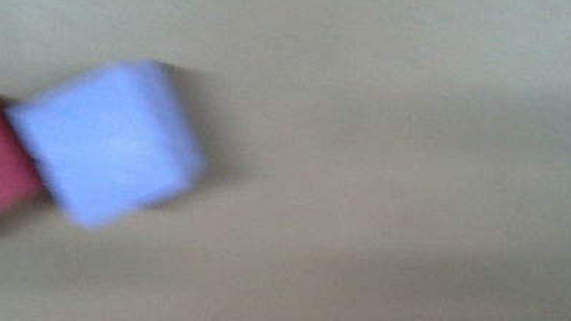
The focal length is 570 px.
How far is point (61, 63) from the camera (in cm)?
30.9
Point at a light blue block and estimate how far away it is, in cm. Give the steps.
Position in the image: (109, 138)
Edges: (81, 78), (136, 207)
Size in pixels = √((136 - 81)² + (207 - 78)²) = 140 px
Physical size ≈ 6.4 cm
Depth = focal length × physical size / size in pixels = 570 × 6.4 / 140 = 26.1 cm
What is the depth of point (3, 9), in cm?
29.9
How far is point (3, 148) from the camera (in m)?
0.302
